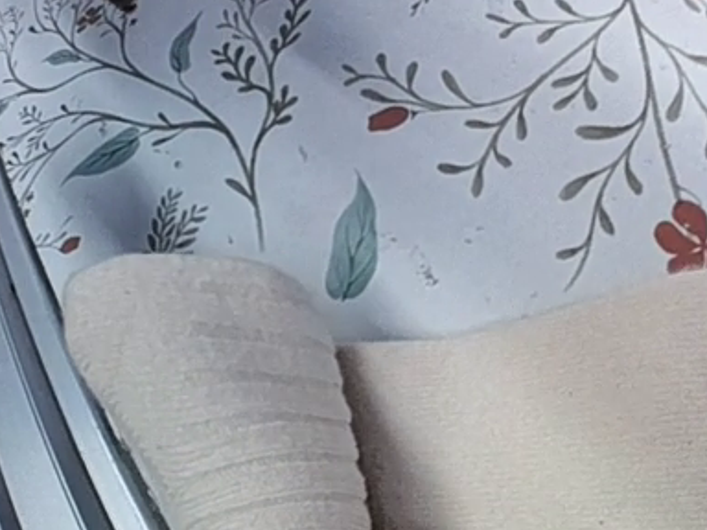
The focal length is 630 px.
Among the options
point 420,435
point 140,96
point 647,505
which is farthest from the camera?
point 140,96

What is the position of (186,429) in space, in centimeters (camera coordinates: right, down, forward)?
(-2.4, 2.4, 8.7)

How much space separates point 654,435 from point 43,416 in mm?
149

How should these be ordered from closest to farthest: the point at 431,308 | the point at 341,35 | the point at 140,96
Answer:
1. the point at 431,308
2. the point at 341,35
3. the point at 140,96

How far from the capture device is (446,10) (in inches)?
6.20

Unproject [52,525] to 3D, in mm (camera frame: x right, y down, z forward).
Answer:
(-75, 67, 138)

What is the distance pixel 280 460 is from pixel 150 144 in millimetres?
128

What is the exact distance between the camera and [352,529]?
84mm

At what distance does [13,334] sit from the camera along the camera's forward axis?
0.570 ft

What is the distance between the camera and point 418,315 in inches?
4.95

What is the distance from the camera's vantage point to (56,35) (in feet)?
0.811

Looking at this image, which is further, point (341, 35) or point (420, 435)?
point (341, 35)

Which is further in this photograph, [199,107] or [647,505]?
[199,107]

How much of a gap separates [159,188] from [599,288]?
12.1 cm

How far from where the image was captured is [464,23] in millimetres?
153

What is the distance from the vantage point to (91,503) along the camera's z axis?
0.137 metres

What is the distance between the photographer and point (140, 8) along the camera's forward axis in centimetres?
22.4

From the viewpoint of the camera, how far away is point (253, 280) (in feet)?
0.332

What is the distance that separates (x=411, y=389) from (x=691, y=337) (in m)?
0.048

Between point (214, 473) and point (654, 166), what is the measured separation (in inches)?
3.97

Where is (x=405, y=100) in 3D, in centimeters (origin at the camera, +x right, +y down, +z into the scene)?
(1.3, -4.0, 15.0)

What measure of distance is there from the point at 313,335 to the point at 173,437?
1.13 inches

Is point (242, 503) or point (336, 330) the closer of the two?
point (242, 503)
